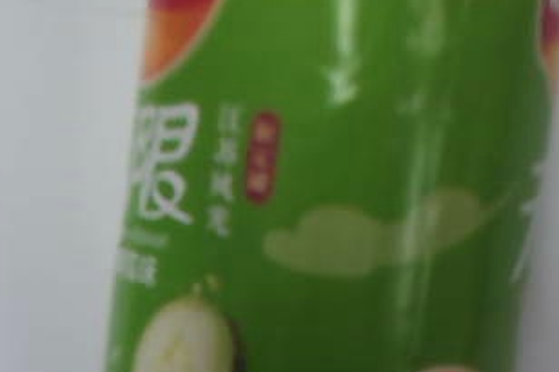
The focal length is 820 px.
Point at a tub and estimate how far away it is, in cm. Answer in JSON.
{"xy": [360, 156], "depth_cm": 10.6}
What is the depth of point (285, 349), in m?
0.108
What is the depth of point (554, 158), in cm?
16.4
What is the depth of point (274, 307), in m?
0.108
